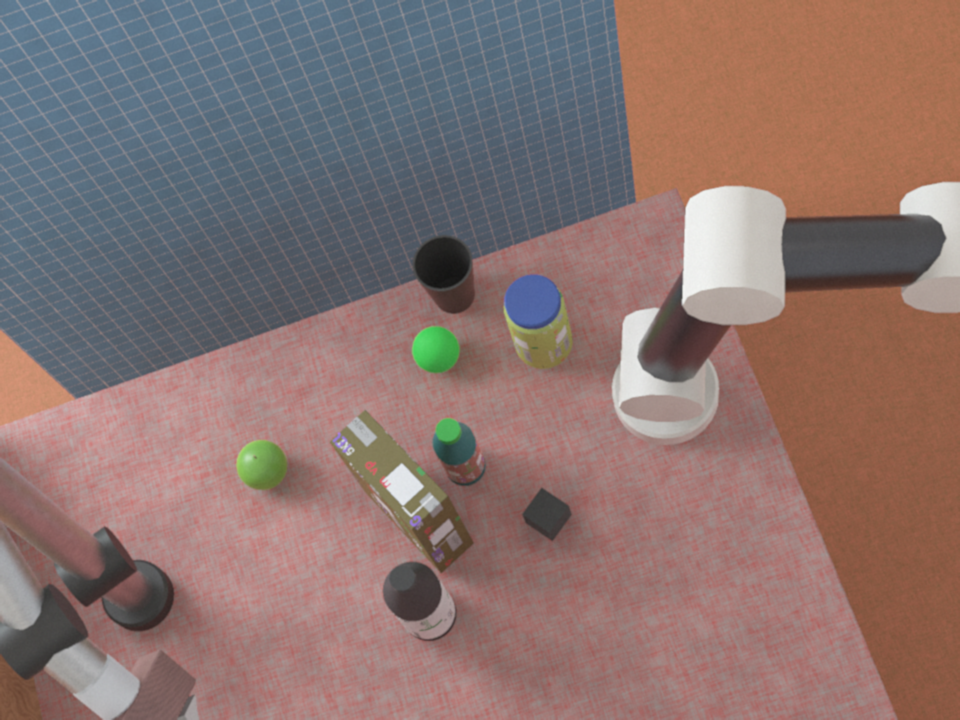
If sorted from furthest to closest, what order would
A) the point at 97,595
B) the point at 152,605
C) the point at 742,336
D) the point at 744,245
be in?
1. the point at 742,336
2. the point at 152,605
3. the point at 97,595
4. the point at 744,245

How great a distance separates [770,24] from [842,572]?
107.1 centimetres

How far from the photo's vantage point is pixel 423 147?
2524 millimetres

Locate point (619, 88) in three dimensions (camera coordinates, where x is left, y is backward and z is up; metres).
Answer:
(-0.213, -2.547, 0.414)

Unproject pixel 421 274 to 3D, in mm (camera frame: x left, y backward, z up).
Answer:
(77, -2202, 113)

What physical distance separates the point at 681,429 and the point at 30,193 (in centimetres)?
95.0

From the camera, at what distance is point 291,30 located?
7.075 feet

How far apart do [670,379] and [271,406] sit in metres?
0.566

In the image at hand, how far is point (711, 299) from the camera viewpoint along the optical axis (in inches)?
67.72

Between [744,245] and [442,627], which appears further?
[442,627]

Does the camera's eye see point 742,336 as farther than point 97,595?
Yes

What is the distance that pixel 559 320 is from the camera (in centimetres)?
209.4

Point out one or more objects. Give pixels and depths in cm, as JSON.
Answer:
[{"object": "ball", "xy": [435, 349], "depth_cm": 217.8}, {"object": "box", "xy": [403, 491], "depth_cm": 194.9}]

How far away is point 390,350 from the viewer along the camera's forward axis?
2.252 meters

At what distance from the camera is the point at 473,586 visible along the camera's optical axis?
212.0 cm

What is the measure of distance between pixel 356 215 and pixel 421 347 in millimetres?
524

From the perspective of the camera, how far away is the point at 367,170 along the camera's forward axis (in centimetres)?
253.3

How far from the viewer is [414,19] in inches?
87.37
